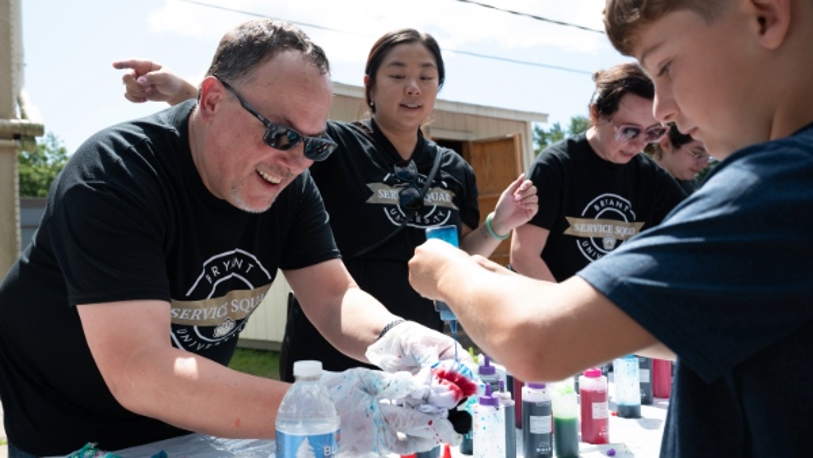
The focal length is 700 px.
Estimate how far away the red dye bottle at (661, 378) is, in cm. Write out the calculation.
Opposite edges: (662, 359), (662, 398)
Physical size ~ 15.3 cm
Apparent size = 398 - 359 = 39 px
Distance from the camera = focal length * physical size / apparent size = 700 * 15.3 / 39 = 274.6 cm
